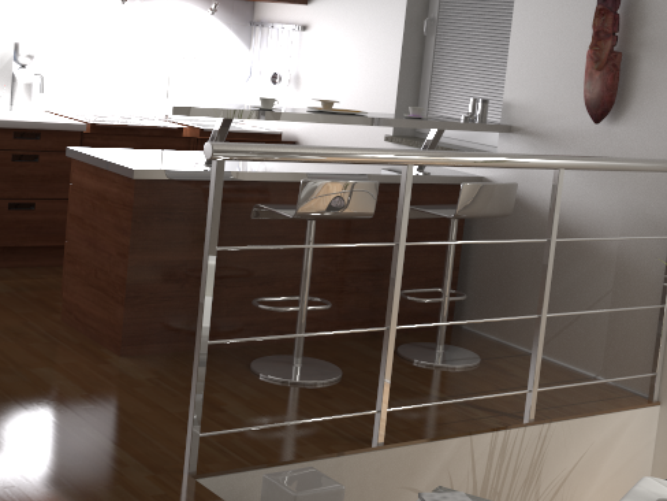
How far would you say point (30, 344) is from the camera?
5.11 meters

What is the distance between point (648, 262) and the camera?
5199 mm

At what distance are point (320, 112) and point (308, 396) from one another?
128 cm

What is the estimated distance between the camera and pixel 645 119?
5182 millimetres

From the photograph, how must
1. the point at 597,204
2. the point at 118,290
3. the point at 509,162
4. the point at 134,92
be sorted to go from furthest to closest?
the point at 134,92, the point at 597,204, the point at 118,290, the point at 509,162

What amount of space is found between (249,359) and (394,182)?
114cm

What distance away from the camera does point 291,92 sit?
7410mm

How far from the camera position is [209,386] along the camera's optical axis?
4762mm

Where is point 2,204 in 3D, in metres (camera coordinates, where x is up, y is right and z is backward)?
(0.25, -1.75, -6.39)

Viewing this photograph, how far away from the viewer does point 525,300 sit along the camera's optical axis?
5.82m

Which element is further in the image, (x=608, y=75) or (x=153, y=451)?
(x=608, y=75)

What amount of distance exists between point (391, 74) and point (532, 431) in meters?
2.57

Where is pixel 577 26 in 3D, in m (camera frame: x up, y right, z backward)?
(1.04, 1.14, -5.49)

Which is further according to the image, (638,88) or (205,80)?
(205,80)

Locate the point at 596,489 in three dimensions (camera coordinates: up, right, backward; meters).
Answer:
(-0.99, 1.10, -5.03)

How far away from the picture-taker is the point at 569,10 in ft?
18.1

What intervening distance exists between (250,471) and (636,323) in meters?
2.10

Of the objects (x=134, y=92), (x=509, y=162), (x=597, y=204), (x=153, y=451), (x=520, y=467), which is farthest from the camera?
(x=134, y=92)

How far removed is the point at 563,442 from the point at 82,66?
3.83 m

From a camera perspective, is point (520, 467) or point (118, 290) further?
point (118, 290)

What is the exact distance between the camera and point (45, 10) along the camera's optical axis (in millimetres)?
6947

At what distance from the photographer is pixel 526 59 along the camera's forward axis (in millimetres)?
5760

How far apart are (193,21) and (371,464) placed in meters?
4.05
